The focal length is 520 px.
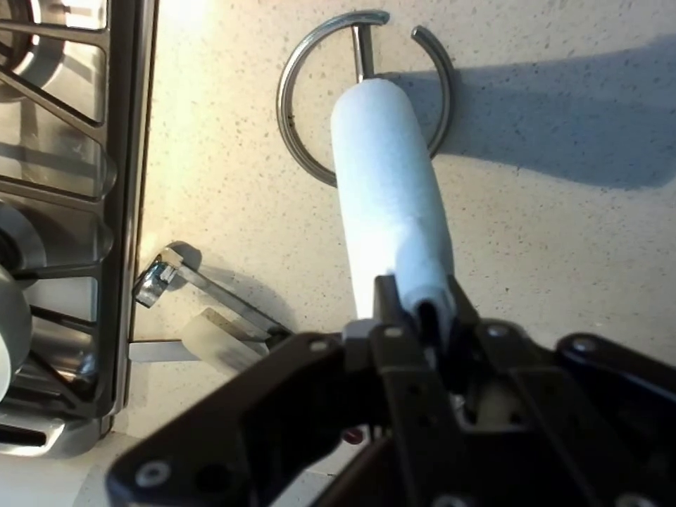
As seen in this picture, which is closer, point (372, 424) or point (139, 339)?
point (372, 424)

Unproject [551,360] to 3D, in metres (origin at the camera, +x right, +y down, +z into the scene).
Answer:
(0.049, 0.025, 0.121)

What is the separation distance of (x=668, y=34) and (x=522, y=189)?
147 millimetres

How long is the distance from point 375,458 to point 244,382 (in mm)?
32

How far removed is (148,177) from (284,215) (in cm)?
12.2

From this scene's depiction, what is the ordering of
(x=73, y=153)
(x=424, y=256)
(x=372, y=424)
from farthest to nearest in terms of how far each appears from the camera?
1. (x=73, y=153)
2. (x=424, y=256)
3. (x=372, y=424)

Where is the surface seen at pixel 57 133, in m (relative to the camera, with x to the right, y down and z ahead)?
(-0.249, -0.107, 0.450)

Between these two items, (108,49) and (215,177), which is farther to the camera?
(215,177)

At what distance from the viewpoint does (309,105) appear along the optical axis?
0.410 meters

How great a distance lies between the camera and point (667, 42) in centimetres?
38.7

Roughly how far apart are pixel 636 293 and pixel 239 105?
1.319 feet

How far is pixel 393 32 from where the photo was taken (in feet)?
1.256

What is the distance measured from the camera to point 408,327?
13.1 cm

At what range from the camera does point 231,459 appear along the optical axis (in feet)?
0.284

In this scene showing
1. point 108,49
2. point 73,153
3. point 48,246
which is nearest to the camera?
point 108,49

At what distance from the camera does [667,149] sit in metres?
0.427

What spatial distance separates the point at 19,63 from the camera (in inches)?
15.86

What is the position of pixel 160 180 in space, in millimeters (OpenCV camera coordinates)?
(-154, -63, 442)

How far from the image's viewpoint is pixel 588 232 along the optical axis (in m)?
0.465

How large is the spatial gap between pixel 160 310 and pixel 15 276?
0.132 metres

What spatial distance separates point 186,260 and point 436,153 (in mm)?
247

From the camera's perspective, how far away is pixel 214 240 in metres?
0.472

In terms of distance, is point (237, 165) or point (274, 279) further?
point (274, 279)
